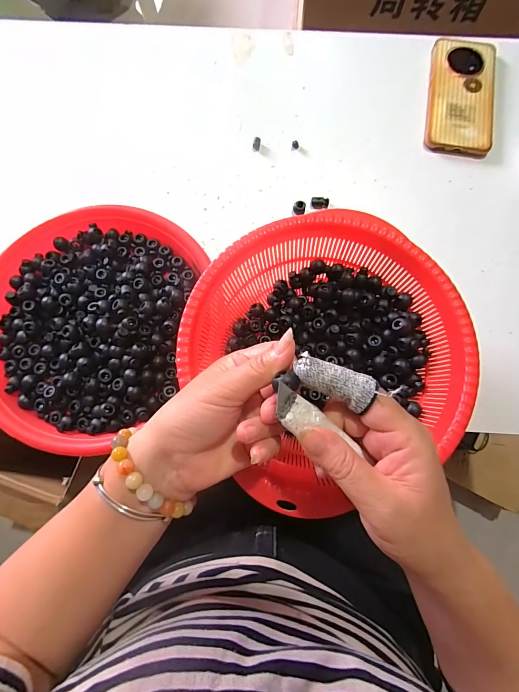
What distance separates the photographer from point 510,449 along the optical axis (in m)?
0.710

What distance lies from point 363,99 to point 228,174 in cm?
19.9

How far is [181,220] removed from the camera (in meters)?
0.392

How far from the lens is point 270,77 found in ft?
1.415

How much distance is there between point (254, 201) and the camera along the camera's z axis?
0.398 meters

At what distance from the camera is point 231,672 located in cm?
17.3

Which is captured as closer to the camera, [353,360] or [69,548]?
[69,548]

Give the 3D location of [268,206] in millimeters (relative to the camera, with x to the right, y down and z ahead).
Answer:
(11, -165, 396)

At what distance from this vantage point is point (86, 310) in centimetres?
34.6

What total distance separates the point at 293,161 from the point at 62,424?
0.387 metres

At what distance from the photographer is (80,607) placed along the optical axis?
0.224 metres

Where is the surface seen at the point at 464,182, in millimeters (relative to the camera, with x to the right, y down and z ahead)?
(244, -195, 401)

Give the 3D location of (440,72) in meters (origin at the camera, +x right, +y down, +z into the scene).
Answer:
(0.226, -0.342, 0.420)

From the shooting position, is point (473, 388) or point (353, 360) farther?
point (353, 360)

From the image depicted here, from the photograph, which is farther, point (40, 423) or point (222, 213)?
point (222, 213)

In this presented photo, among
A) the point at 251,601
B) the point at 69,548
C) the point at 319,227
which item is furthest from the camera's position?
the point at 319,227

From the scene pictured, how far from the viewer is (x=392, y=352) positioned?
312 millimetres

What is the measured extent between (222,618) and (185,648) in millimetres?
40

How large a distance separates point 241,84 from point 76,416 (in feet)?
1.455

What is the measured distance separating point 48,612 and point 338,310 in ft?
1.053

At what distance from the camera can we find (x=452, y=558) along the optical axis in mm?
180

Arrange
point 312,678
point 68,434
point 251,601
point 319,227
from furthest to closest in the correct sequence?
point 68,434, point 319,227, point 251,601, point 312,678

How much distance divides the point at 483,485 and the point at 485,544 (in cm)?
16.7
